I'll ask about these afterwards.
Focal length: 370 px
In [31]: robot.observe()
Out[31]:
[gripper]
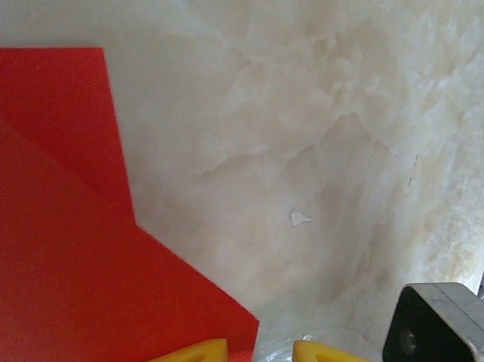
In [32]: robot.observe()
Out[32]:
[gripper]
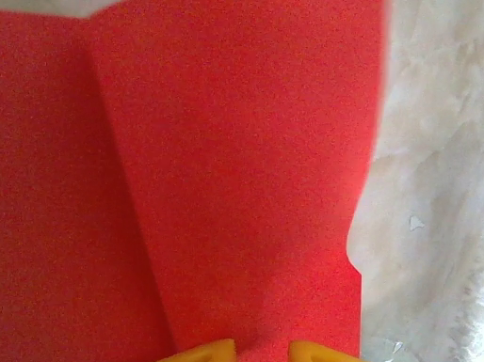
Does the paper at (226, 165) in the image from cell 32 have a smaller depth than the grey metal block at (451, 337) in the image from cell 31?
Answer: Yep.
